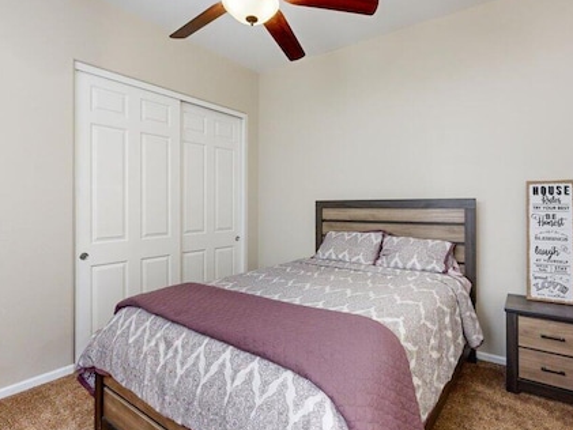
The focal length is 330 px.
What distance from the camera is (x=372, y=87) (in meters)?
2.99

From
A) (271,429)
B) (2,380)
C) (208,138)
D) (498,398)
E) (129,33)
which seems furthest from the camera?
(208,138)

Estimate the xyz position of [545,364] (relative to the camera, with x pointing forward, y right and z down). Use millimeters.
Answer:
(1835, 1538, 882)

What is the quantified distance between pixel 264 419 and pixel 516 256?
214cm

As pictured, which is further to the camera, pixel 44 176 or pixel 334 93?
pixel 334 93

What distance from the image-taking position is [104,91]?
2.73 meters

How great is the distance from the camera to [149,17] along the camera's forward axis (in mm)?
2868

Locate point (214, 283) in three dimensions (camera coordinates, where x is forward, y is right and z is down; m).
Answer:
(2.14, -0.42, 0.42)

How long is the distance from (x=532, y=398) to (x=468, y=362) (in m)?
0.53

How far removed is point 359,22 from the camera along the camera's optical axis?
2.73 metres

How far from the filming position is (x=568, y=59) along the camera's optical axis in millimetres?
2018

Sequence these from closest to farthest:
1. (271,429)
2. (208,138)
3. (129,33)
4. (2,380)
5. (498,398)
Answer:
(271,429)
(498,398)
(2,380)
(129,33)
(208,138)

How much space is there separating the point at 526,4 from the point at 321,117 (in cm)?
189

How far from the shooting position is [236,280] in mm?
2210

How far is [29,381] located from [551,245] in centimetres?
358

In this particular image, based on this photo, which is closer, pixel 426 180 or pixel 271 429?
pixel 271 429

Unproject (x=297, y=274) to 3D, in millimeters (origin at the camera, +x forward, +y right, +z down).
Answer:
(2353, 95, 410)

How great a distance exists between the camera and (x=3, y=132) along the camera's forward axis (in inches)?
90.1

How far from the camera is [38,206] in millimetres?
2446

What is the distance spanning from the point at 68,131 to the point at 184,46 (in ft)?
4.29

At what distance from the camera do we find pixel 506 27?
226cm

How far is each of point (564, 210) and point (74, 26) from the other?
3637mm

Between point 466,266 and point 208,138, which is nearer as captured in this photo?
point 466,266
